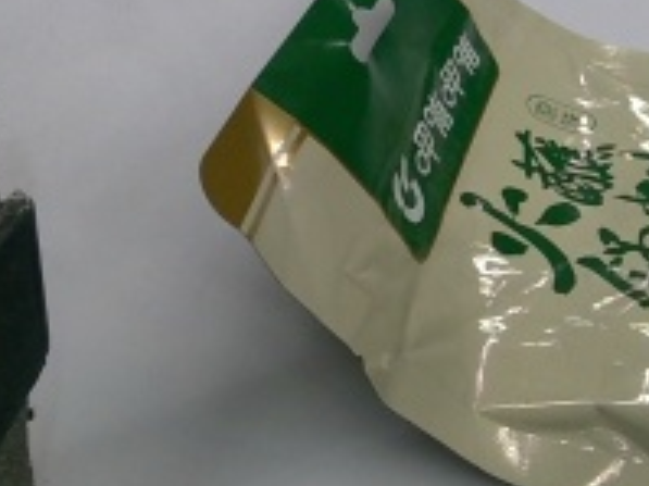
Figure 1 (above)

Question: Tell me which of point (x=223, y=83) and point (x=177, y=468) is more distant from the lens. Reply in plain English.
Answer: Point (x=223, y=83) is the more distant one.

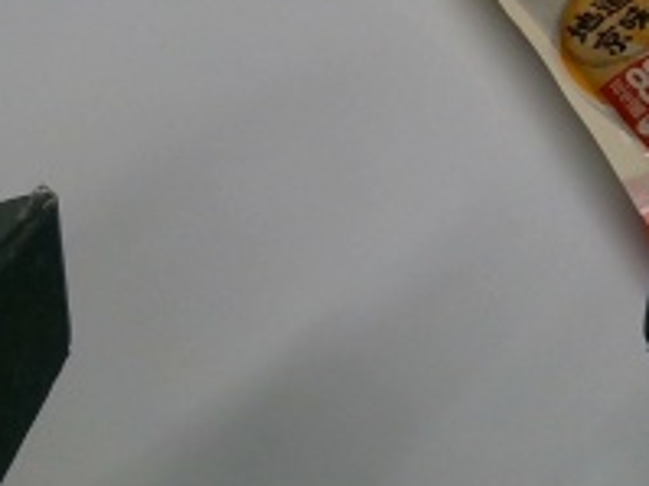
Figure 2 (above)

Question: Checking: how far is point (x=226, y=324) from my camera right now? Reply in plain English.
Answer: It's 5.9 inches away.

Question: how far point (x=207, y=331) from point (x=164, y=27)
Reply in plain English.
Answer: ~3.7 inches

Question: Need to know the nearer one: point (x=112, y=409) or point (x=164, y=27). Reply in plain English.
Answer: Closer: point (x=112, y=409)

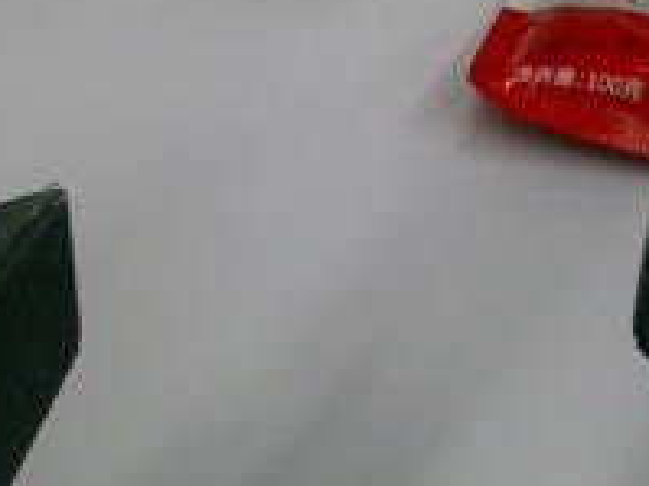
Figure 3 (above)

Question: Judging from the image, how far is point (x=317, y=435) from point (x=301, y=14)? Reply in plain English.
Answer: Roughly 6.3 inches in a straight line.

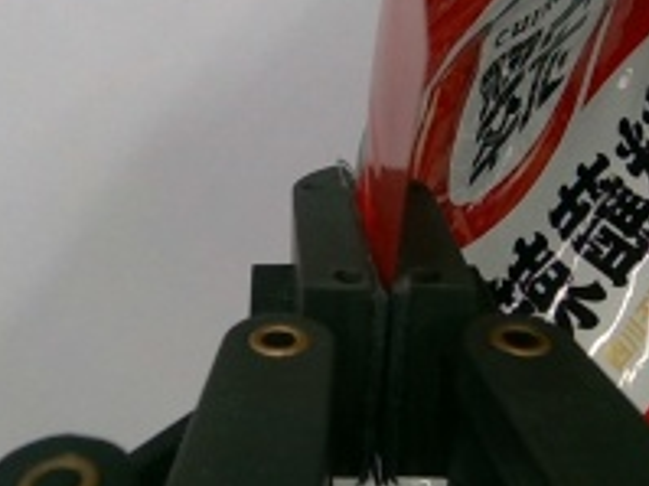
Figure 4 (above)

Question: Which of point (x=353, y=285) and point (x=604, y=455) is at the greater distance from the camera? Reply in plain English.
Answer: I think point (x=353, y=285).

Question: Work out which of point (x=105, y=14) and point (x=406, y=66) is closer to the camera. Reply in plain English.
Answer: Point (x=406, y=66) is the nearer one.

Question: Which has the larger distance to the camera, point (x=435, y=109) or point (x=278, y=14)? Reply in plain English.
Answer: Point (x=278, y=14), it's more distant.

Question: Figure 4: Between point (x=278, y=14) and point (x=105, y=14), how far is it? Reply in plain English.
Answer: approx 3.2 inches

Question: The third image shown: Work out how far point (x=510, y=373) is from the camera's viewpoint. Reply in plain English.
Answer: Roughly 7.2 inches.

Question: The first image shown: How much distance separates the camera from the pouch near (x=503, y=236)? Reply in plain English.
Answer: The depth is 6.4 inches.

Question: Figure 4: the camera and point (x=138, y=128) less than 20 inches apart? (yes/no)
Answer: yes

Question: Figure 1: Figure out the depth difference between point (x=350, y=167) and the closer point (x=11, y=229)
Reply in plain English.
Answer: About 2.0 inches.

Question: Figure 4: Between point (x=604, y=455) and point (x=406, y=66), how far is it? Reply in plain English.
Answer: About 1.8 inches, straight-line.

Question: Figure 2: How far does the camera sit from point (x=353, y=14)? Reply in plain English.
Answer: It's roughly 7.7 inches from the lens.

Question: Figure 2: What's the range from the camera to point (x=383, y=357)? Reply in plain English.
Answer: I'd estimate 5.8 inches.

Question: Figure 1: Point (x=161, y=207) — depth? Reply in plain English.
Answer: Its depth is about 6.3 inches.

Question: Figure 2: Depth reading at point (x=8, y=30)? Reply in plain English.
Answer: That's 7.8 inches.

